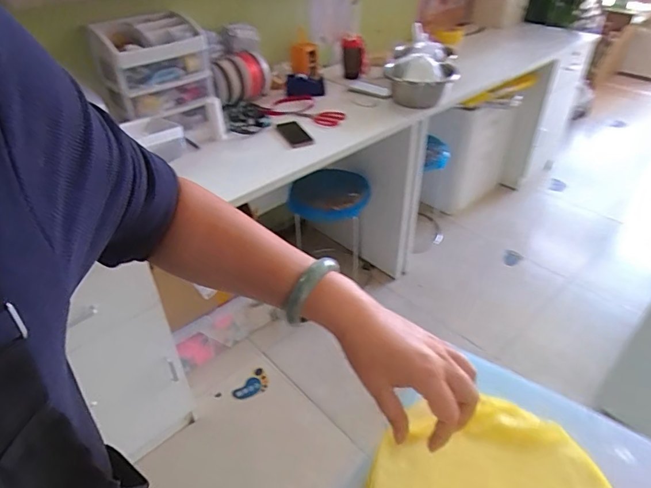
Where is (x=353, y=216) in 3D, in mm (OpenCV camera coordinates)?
(102, -102, 1653)

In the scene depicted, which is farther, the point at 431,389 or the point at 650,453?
the point at 650,453

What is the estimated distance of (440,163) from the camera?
2047mm

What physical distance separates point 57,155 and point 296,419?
1.445m

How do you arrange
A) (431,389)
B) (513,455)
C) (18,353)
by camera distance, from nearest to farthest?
(18,353) → (431,389) → (513,455)

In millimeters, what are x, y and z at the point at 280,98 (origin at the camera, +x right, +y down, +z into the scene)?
(-167, -543, 1696)

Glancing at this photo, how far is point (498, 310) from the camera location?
2.100m

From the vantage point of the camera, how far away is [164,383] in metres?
1.316

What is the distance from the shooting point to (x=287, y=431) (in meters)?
1.493

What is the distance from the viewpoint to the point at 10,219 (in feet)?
0.647

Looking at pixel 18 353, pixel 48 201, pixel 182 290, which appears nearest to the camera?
pixel 18 353

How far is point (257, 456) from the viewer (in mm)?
1424

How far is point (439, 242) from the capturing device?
2372 millimetres

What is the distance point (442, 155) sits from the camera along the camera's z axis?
6.648 ft

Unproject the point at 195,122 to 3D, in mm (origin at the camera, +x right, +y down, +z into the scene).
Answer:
(-415, -388, 1445)

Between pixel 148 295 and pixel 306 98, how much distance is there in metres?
0.937

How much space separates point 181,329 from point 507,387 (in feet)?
4.134

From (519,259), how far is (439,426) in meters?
2.000

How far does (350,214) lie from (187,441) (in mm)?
938

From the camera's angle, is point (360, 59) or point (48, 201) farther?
point (360, 59)

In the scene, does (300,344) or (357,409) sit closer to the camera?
(357,409)

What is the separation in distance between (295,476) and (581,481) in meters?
1.128

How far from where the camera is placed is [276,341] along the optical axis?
1794 millimetres
